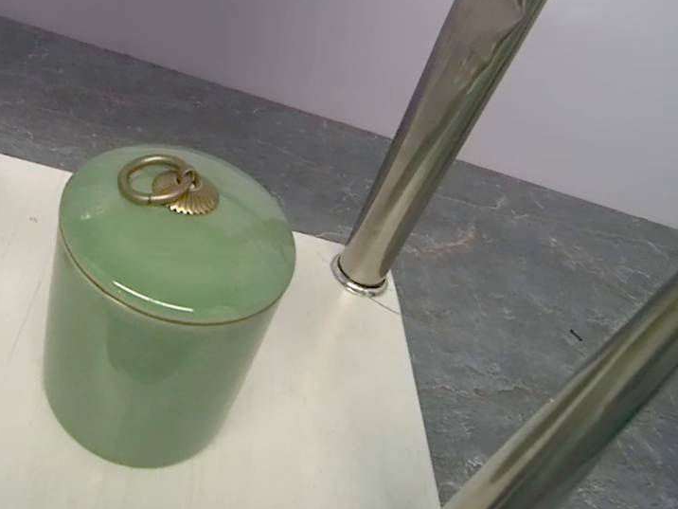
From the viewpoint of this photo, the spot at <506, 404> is 17.6 in away.
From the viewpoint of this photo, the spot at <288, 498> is 10.0 in away.
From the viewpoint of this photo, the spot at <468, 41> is 11.4 in away.
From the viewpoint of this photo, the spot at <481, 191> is 25.1 in away.
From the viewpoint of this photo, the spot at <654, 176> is 27.8 in away.
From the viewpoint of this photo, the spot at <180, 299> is 7.2 in away.
